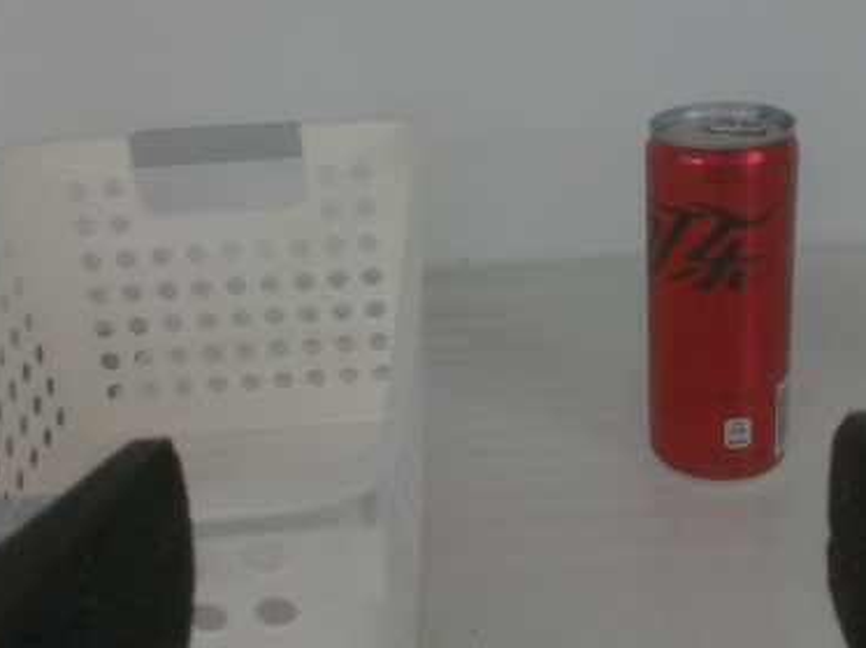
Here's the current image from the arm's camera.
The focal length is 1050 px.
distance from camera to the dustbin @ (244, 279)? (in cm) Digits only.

46.6

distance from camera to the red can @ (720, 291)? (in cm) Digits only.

39.0

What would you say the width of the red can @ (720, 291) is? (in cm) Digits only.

5.5

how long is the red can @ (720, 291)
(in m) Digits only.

0.153

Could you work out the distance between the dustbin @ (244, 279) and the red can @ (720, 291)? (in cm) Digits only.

20.8

